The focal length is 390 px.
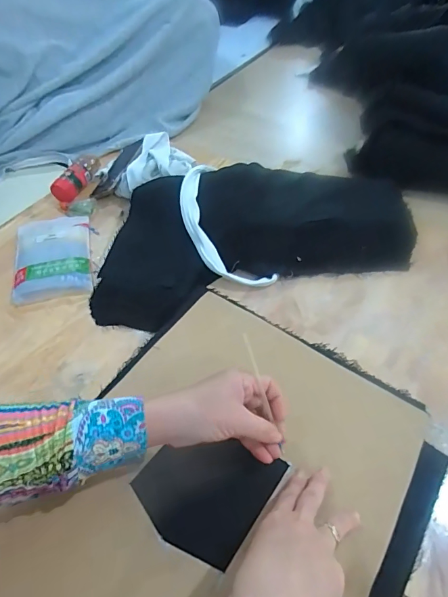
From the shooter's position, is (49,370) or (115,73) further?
(115,73)

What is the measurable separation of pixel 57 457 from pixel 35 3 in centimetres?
87.0

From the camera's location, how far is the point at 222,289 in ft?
1.855

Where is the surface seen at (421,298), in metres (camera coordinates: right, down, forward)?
(0.275, 0.000, 0.542)

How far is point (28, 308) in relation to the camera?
21.91 inches

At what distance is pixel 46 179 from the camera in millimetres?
782

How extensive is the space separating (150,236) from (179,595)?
436 millimetres

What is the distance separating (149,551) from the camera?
34.7cm

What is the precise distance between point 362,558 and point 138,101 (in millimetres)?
861

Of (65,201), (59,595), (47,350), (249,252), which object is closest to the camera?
(59,595)

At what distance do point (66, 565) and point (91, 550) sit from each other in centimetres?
2.2

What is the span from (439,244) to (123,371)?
50.2cm

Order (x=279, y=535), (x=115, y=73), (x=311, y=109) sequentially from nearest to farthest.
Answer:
(x=279, y=535), (x=115, y=73), (x=311, y=109)

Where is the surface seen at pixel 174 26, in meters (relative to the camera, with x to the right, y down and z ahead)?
(-0.105, -0.581, 0.828)

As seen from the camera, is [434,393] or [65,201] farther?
[65,201]

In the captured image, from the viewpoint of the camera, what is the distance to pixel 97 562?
341 millimetres

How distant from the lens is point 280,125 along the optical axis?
0.848m

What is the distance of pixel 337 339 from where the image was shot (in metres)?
0.505

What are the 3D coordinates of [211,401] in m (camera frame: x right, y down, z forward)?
(-0.011, 0.094, 0.356)

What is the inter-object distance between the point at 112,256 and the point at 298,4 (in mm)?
1108

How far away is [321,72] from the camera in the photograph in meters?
1.000

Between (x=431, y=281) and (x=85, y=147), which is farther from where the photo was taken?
(x=85, y=147)

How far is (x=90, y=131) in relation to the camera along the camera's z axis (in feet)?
2.644
